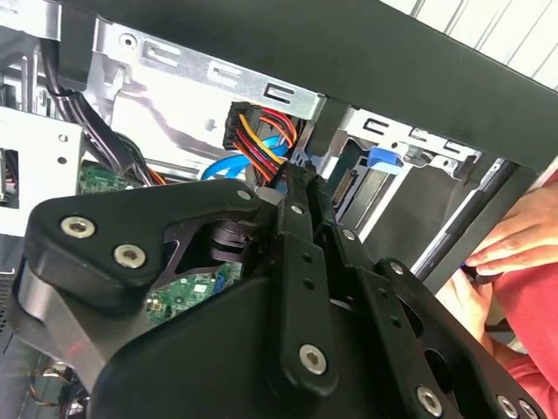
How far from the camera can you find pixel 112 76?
21.8 centimetres

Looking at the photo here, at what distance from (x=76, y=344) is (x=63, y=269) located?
0.049ft

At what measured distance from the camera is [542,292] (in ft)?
2.04

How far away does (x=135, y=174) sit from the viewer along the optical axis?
0.789 feet

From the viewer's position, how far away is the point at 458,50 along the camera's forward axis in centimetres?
13.5

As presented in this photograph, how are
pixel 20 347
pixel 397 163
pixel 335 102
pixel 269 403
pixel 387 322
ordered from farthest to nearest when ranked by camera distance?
1. pixel 20 347
2. pixel 397 163
3. pixel 335 102
4. pixel 387 322
5. pixel 269 403

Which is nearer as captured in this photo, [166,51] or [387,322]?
[387,322]

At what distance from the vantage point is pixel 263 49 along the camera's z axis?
0.12m

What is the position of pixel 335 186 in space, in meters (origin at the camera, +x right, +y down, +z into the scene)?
(0.032, -0.011, 0.194)

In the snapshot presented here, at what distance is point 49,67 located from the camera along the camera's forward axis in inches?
5.29

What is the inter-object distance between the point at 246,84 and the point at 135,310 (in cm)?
9.0

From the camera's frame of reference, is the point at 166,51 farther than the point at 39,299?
Yes

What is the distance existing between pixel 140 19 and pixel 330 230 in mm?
97

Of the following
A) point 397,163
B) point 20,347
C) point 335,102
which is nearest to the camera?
point 335,102

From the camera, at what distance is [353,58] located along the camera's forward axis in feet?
0.42

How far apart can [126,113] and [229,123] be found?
0.17m

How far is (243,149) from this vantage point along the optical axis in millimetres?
169

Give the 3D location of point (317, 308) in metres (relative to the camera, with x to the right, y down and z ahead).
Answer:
(0.009, 0.023, 0.078)

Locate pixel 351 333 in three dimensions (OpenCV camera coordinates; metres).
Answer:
(0.019, 0.032, 0.086)

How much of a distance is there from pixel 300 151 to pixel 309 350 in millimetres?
173

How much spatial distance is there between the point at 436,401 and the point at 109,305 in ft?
0.22

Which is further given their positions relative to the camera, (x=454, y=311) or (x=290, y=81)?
(x=454, y=311)

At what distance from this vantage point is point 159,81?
0.28 metres
